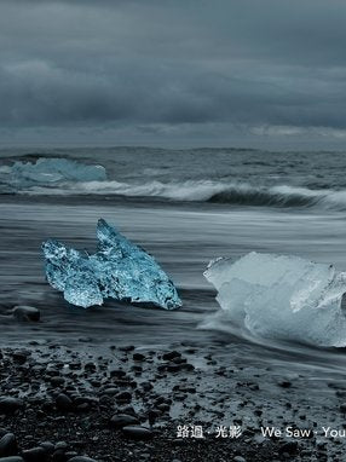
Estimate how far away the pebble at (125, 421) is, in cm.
345.5
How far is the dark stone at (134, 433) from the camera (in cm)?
335.0
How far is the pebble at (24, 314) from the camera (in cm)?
547.7
